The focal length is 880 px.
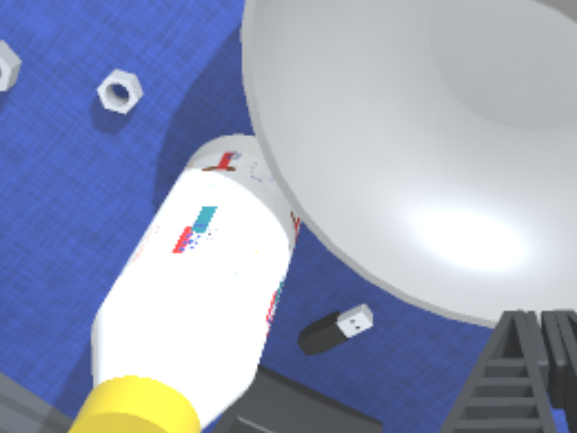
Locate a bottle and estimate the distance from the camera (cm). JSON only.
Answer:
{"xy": [183, 325], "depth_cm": 23.7}

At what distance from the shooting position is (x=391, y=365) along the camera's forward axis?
36.8cm

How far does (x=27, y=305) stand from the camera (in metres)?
0.38

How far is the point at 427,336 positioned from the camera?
35.8 centimetres

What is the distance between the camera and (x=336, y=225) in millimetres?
291

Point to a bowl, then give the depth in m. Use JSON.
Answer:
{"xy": [564, 25], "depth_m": 0.282}

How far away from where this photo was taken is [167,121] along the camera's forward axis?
329mm

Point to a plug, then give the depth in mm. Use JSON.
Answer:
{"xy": [333, 329], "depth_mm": 349}
